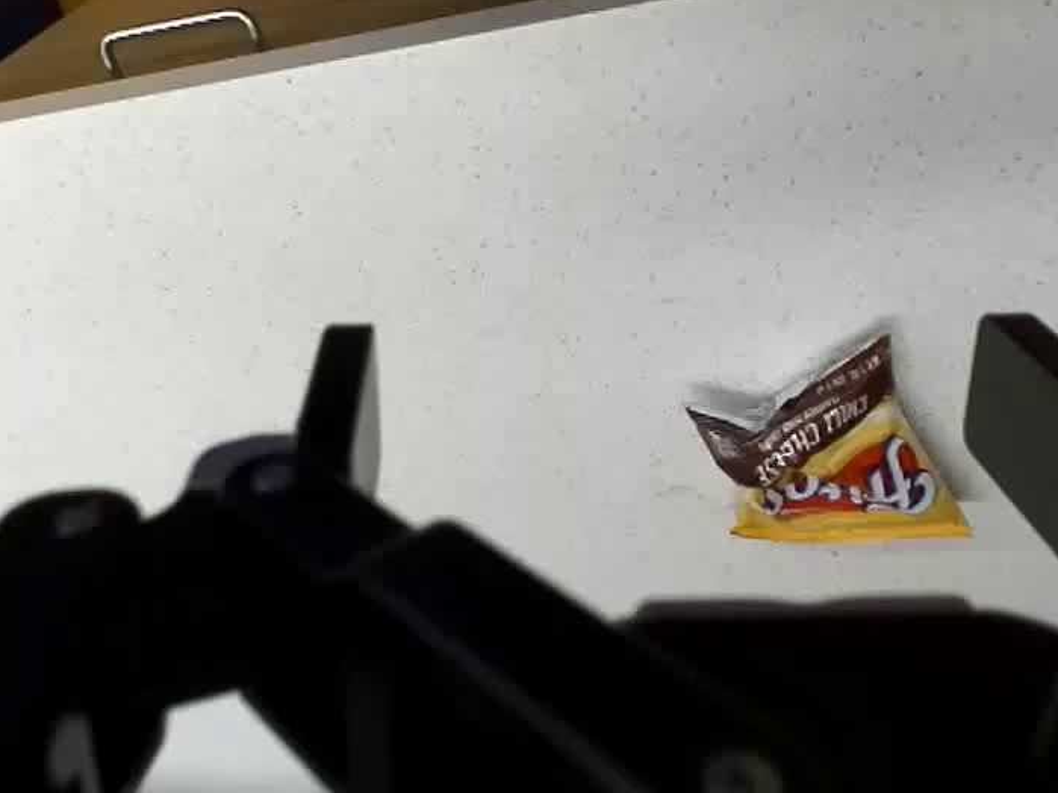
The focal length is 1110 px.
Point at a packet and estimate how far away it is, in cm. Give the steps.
Position in the image: (822, 454)
Edge pixels: (736, 505), (916, 438)
Apparent size = √((916 - 736)² + (505 - 438)²) = 192 px
Actual size ≈ 10.3 cm
Distance from the camera = focal length · actual size / apparent size = 1110 · 10.3 / 192 = 59.5 cm
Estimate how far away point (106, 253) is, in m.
0.62
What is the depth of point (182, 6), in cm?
89.1
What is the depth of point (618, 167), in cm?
54.0
